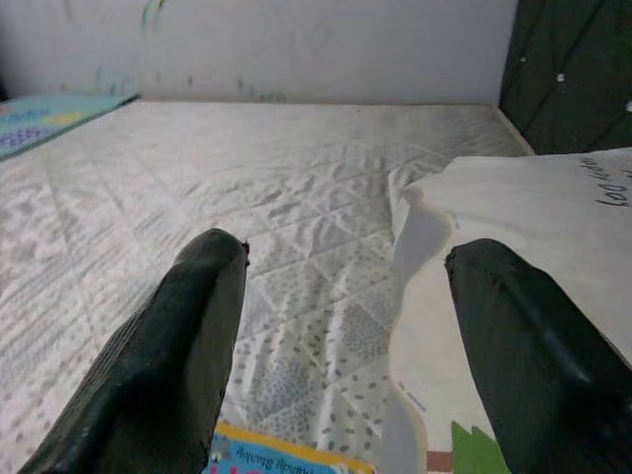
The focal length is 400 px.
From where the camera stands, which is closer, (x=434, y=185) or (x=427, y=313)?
(x=427, y=313)

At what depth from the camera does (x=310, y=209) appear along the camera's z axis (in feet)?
2.313

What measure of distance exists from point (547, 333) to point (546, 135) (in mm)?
889

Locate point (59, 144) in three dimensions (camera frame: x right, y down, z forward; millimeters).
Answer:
(-668, -233, 1061)

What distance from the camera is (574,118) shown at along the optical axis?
706 millimetres

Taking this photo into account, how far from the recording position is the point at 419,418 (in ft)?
0.846

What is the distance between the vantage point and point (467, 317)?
0.095 m

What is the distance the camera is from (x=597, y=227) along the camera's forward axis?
0.314 m

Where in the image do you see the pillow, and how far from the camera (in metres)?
[533,207], 0.357 metres

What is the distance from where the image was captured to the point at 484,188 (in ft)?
1.398

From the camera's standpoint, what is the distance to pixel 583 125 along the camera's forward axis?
67.3 centimetres

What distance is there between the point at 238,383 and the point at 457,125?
2.915 feet

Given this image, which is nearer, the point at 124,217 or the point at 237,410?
the point at 237,410

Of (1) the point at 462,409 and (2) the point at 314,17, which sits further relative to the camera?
(2) the point at 314,17

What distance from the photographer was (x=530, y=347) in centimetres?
6.7

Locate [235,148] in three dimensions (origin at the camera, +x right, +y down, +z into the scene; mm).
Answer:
(-190, -205, 976)

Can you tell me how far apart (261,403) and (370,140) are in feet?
2.422

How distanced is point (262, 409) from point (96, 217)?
505 mm
